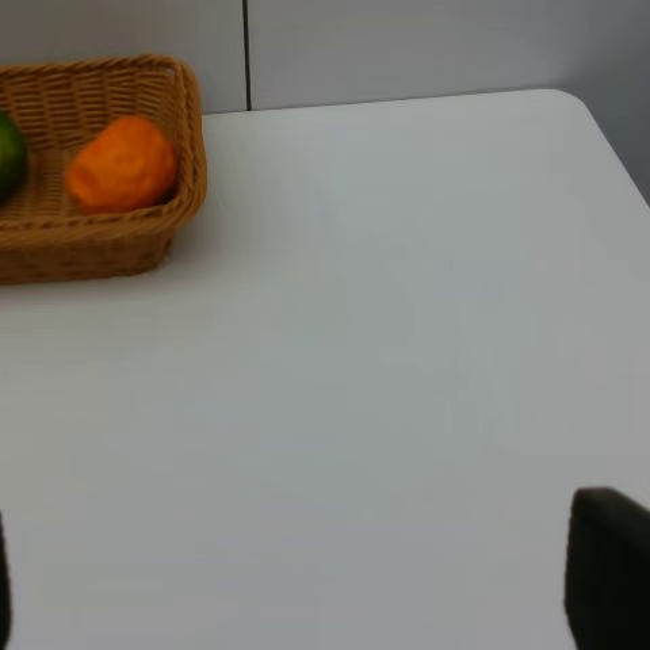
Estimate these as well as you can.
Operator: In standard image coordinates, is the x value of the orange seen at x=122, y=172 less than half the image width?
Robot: Yes
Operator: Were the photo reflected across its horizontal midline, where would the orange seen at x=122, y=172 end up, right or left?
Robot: Left
